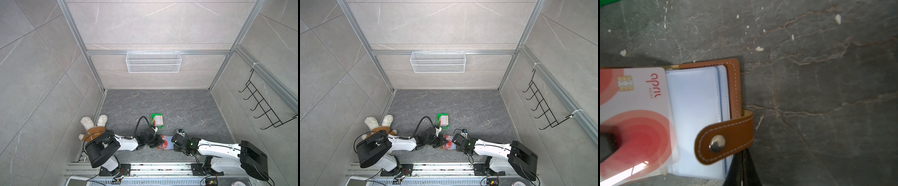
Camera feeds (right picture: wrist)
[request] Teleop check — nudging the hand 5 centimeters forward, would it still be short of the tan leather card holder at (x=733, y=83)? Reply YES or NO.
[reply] NO.
